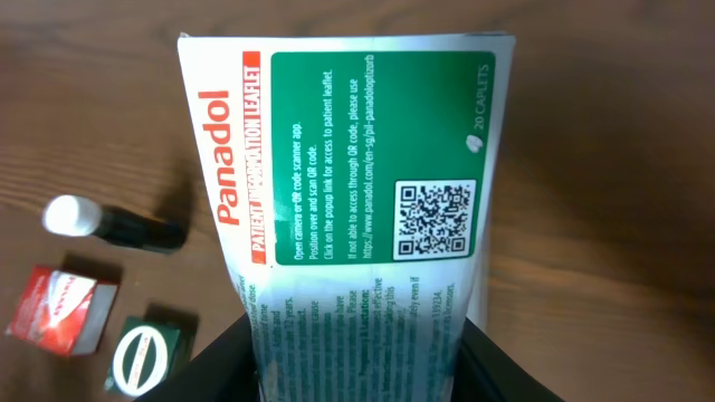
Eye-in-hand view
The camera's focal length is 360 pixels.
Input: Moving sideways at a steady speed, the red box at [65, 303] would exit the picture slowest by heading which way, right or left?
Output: Right.
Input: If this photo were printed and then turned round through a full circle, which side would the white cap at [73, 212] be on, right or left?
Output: Left.
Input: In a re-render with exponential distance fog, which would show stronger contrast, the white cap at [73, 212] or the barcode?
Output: The barcode.
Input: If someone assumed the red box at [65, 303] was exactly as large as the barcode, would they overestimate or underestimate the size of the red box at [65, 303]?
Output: Underestimate.
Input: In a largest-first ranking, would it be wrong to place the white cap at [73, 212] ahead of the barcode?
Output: No.
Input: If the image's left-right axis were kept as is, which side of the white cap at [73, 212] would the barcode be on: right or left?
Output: Right.
